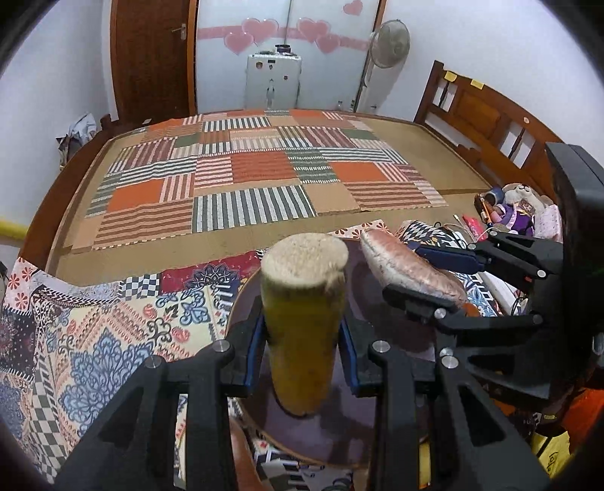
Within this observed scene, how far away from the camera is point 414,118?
1382 millimetres

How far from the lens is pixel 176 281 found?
385 millimetres

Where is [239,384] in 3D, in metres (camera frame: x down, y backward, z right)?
(0.046, -0.063, -0.020)

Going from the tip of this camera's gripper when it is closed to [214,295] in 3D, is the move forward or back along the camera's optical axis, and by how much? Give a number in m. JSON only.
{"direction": "forward", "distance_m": 0.063}

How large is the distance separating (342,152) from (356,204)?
29.9cm

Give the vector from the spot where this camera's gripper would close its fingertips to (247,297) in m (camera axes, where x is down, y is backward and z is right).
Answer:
(0.006, -0.039, -0.042)

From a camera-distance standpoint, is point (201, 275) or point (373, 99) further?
point (373, 99)

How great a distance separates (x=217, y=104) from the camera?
1.548 metres

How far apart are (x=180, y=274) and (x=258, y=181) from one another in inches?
13.02

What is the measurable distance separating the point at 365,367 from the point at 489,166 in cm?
140.4

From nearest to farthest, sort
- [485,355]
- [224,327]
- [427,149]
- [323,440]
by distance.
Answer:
[485,355]
[323,440]
[224,327]
[427,149]

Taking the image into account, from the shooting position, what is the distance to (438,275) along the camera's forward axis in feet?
0.468

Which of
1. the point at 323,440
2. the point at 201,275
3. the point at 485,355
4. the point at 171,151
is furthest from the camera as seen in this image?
the point at 171,151

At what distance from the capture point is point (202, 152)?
0.685 meters

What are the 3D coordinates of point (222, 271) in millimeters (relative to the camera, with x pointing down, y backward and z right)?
(52, -415, -150)

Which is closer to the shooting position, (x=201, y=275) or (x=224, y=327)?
(x=224, y=327)

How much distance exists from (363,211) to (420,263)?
450 millimetres

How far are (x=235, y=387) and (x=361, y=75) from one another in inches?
82.42

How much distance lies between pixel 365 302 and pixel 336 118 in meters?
1.110

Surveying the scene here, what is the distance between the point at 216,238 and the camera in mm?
464

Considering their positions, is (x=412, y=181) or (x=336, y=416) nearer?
(x=336, y=416)

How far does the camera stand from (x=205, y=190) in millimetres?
559

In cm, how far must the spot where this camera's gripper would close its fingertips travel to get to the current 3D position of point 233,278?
30.6

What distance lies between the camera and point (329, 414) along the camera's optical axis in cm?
12.9

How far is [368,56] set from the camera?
1.355 m

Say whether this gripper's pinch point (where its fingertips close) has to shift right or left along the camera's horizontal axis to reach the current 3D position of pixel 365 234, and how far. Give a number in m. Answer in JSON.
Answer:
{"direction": "right", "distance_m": 0.049}

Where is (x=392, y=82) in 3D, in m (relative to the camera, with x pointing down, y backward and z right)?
(-1.320, -1.463, 0.733)
